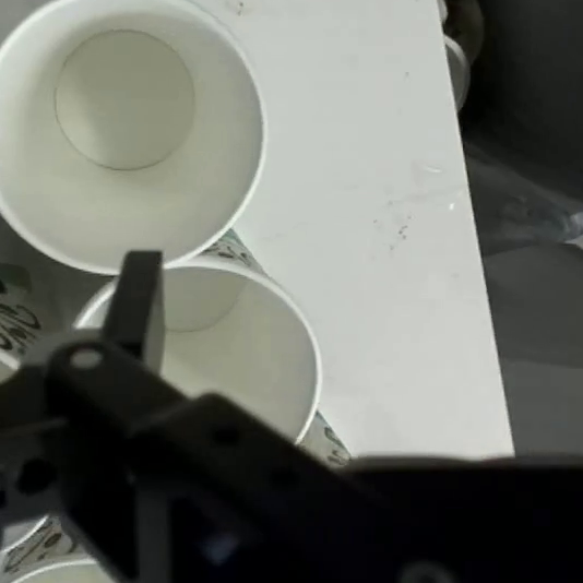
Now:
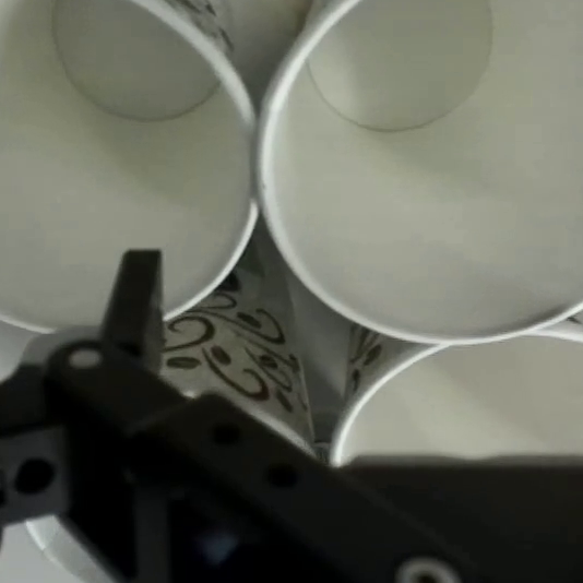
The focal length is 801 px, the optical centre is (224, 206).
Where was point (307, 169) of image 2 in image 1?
[36, 174]
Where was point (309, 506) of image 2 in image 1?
on the gripper
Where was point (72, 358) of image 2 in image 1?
on the gripper
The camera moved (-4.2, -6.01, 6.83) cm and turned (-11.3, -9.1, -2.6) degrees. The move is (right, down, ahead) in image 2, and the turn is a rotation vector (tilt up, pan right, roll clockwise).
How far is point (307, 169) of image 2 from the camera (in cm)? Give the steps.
Same point in image 1: (36, 174)
Lens distortion: small
Without the rotation = (36, 174) rotated by (11.3, 9.1, 2.6) degrees = (169, 9)
Shift in y = 9 - 169 = -160 px
Pixels from centre = 9 - 206 = -197 px
Depth = (focal length × move down - pixels from centre × move ahead) / shift = (801 × (-6.01) - (-197) × 6.83) / (-160) = (-4814.01 - (-1345.51)) / (-160) = -3468.5 / (-160) = 21.7 cm
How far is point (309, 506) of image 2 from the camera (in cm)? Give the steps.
Same point in image 1: it moves with the camera, so can't triangulate
Depth by eye ≈ 7.9 cm
